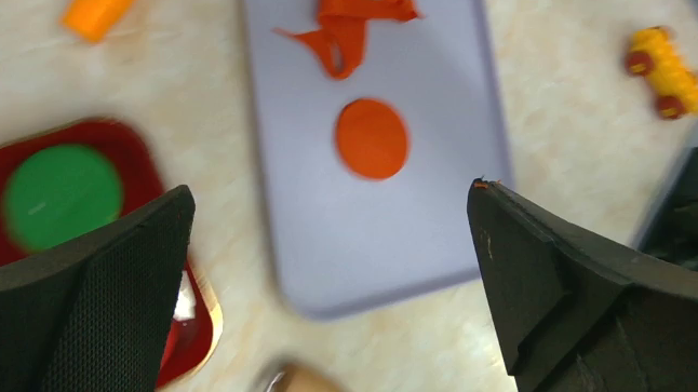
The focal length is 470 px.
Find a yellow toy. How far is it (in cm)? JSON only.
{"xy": [653, 62], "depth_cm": 49.6}
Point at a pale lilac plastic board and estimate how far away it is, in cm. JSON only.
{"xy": [373, 246], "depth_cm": 35.9}
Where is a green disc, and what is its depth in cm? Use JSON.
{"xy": [65, 191], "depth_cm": 27.6}
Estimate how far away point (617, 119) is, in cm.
49.4
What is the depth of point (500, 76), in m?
0.44
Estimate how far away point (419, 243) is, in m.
0.38
